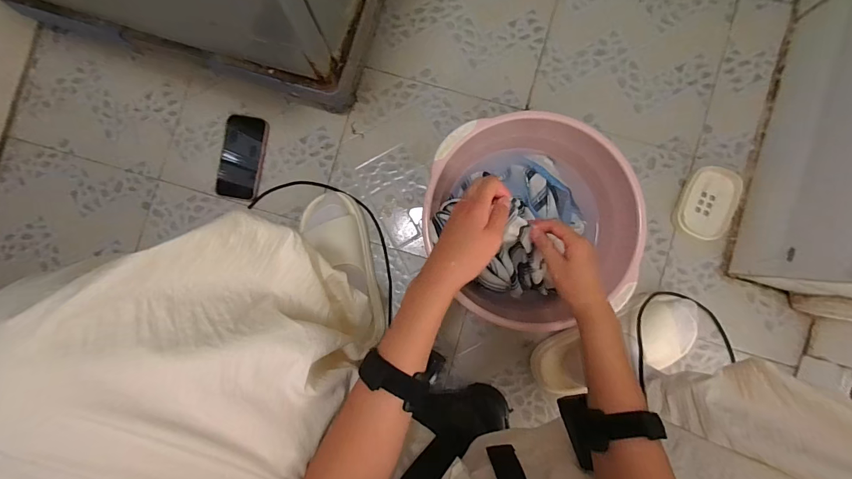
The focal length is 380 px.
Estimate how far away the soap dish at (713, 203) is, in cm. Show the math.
Edges: (722, 167), (694, 237)
Actual size across the line of sight ≈ 12.6 cm
Apparent size = √((722 - 694)² + (237 - 167)²) = 75 px
Depth = focal length × actual size / apparent size = 380 × 12.6 / 75 = 63.8 cm
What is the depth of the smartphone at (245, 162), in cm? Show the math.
Edges: (248, 116), (234, 199)
Actual size across the line of sight ≈ 14.8 cm
Apparent size = √((248 - 234)² + (199 - 116)²) = 84 px
Depth = focal length × actual size / apparent size = 380 × 14.8 / 84 = 67.0 cm
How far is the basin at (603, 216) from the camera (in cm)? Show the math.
Edges: (421, 220), (645, 220)
Actual size across the line of sight ≈ 34.9 cm
Apparent size = 645 - 421 = 224 px
Depth = focal length × actual size / apparent size = 380 × 34.9 / 224 = 59.2 cm
